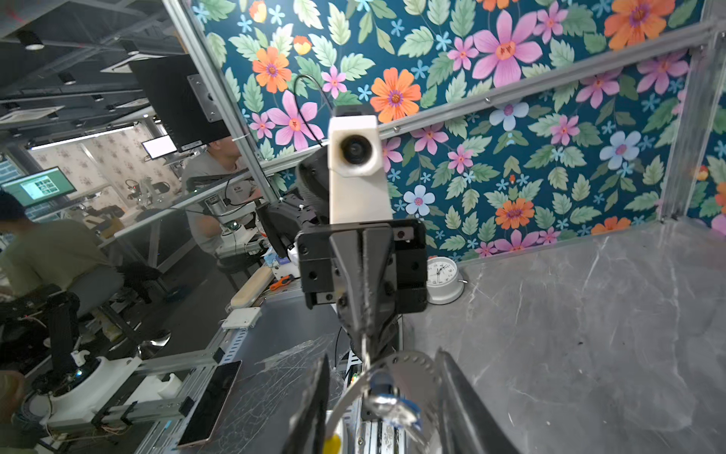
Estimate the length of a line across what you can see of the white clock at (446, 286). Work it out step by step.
Actual size ≈ 11.2 cm
Edge pixels: (446, 257), (446, 303)
Size in pixels = 303 - 257 = 46 px
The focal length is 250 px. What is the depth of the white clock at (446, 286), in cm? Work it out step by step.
Depth = focal length · actual size / size in pixels = 250 · 11.2 / 46 = 60.9 cm
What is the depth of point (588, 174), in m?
0.663
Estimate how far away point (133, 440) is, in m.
0.569
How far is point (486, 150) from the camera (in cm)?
65.3
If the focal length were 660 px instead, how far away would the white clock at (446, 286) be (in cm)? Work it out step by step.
Depth = focal length · actual size / size in pixels = 660 · 11.2 / 46 = 160.7 cm
